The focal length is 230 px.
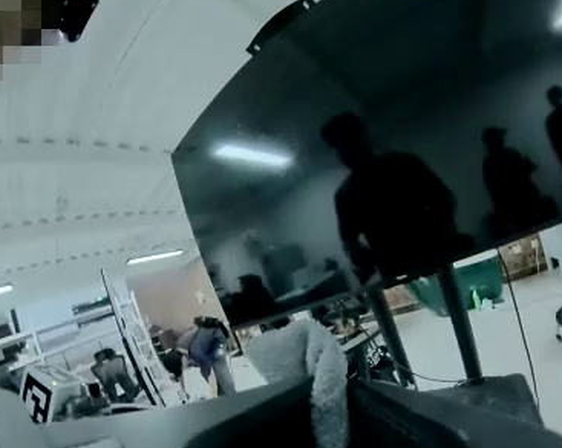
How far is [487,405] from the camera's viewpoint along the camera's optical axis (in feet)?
0.973

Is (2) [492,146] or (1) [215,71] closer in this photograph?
(2) [492,146]

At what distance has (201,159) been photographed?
2.621 ft

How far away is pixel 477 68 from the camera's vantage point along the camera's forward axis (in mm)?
303

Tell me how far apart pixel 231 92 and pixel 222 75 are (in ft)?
5.547

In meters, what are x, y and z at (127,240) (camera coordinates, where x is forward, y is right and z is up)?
(4.140, -2.859, -0.224)

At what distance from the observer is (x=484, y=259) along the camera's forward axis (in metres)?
1.906

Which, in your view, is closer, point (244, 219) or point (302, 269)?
point (302, 269)

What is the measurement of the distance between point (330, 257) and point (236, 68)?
85.30 inches

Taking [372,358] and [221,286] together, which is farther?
[372,358]

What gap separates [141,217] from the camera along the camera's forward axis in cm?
372.0

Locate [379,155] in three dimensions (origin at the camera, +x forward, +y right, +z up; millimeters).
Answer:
(434, 189, 144)

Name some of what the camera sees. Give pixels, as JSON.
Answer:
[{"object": "grey cloth", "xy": [323, 398]}]

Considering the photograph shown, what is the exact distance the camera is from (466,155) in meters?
0.330

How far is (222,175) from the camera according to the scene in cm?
73.0

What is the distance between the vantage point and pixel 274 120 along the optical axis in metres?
0.593

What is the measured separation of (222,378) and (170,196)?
2.680 meters

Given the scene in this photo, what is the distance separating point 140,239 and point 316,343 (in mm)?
4997
